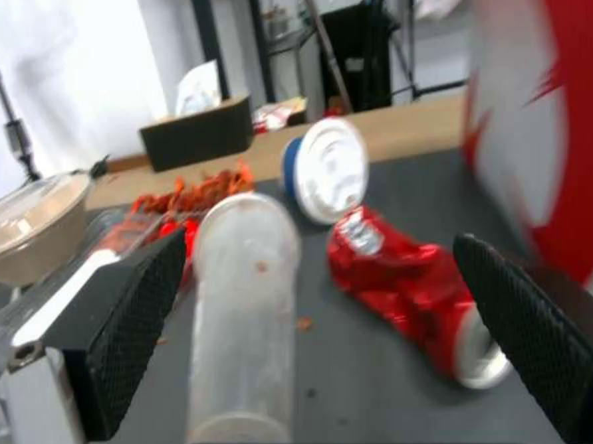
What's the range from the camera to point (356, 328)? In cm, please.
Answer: about 26.2cm
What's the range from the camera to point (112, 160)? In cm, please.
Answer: about 81.9cm
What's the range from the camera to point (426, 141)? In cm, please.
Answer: about 50.9cm
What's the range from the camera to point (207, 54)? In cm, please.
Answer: about 86.9cm
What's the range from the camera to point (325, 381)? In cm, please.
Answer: about 23.3cm
